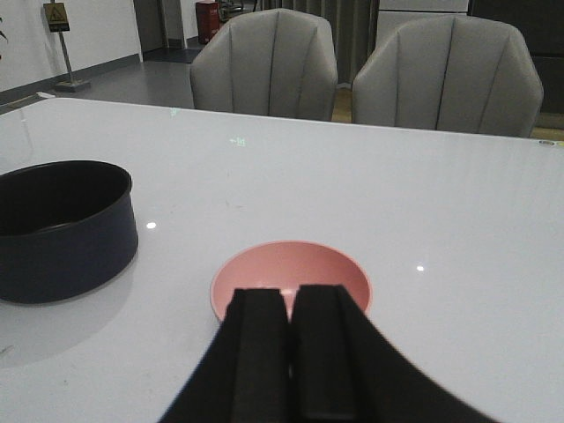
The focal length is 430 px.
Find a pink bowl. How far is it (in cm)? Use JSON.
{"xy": [290, 268], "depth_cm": 43.0}
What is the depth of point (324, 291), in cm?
11.2
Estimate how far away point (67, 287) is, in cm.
43.1
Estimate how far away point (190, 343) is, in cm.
38.7
